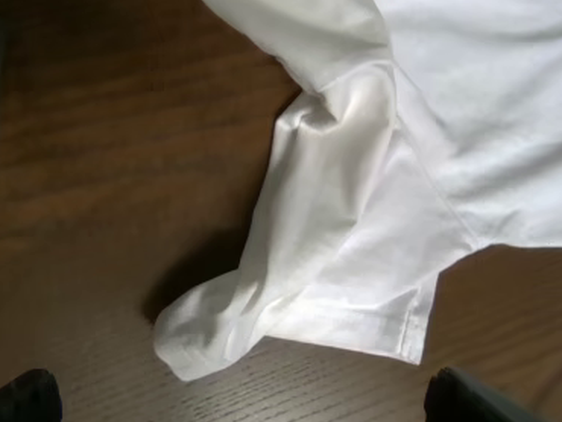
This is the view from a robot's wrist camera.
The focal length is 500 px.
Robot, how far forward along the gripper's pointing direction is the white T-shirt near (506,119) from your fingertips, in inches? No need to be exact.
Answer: ~8 in
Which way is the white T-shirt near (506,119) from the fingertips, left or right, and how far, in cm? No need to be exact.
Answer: right: 15 cm
